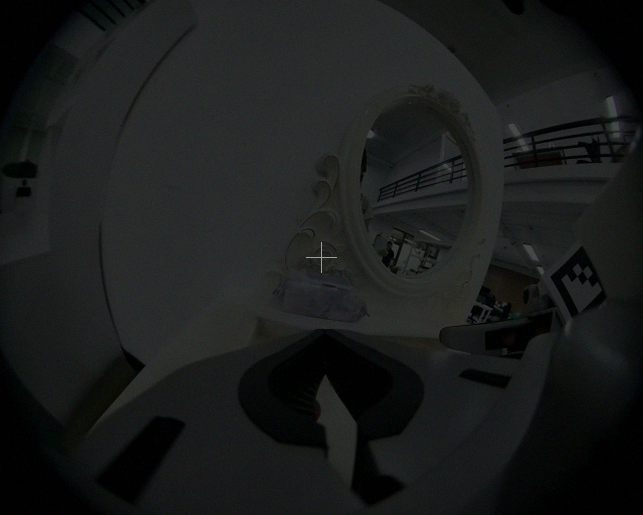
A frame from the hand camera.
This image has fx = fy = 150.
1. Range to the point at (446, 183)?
About 3252 mm
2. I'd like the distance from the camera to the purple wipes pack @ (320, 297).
About 253 mm
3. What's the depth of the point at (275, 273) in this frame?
About 344 mm
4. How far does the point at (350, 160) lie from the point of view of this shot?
About 303 mm
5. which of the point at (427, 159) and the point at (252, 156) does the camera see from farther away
The point at (427, 159)
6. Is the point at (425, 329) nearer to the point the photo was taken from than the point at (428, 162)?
Yes
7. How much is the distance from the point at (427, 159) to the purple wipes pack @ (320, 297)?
About 5959 mm
